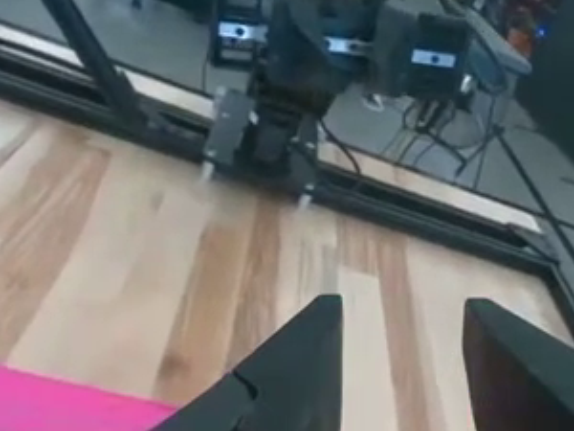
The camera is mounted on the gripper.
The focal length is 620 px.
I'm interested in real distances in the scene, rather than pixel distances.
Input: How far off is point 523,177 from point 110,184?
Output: 350.0 cm.
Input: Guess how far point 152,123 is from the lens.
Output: 66.9 cm.
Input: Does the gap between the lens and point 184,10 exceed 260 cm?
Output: No.
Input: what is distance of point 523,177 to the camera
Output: 368.8 cm.
